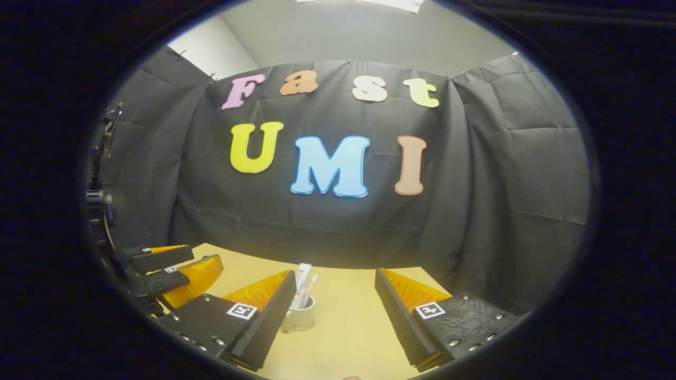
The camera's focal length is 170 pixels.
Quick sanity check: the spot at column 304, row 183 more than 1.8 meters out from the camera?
No
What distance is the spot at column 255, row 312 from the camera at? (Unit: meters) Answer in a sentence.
From where the picture was taken, the spot at column 255, row 312 is about 0.061 meters away.
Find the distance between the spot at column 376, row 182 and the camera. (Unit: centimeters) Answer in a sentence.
From the viewpoint of this photo, the spot at column 376, row 182 is 82.5 centimeters away.
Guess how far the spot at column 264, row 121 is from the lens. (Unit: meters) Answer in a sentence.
The depth of the spot at column 264, row 121 is 0.871 meters.
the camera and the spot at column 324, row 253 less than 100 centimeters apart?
Yes
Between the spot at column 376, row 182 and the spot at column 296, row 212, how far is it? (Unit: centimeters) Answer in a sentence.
Measured in 3D, the distance from the spot at column 296, row 212 to the spot at column 376, row 182 is 43.6 centimeters.
